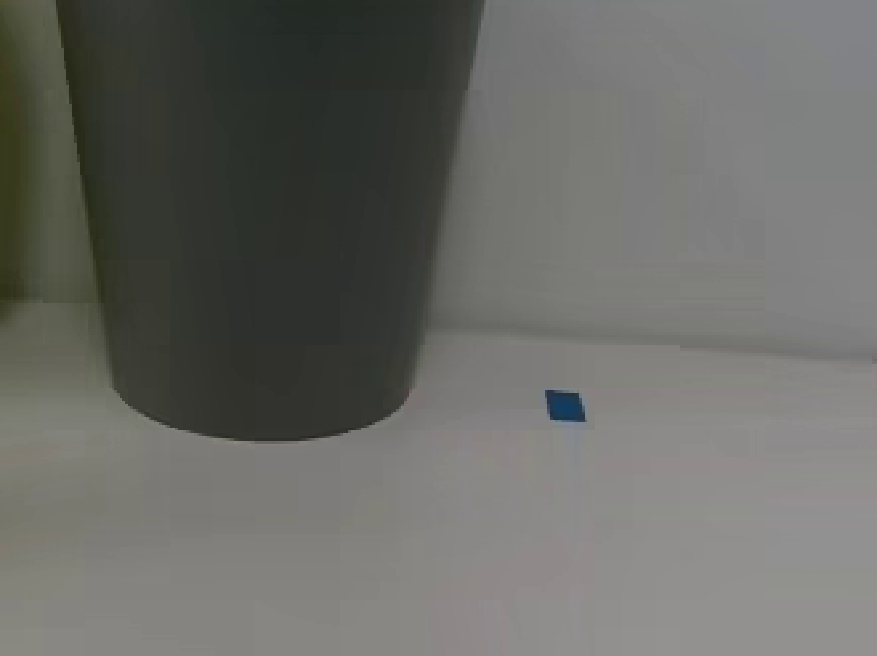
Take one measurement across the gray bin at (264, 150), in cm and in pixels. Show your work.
Physical span ≈ 16.3 cm
Edges: (80, 154), (445, 184)
Apparent span = √((445 - 80)² + (184 - 154)²) = 366 px
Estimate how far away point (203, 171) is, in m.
0.421
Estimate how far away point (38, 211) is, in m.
0.617
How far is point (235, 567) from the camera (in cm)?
39.2
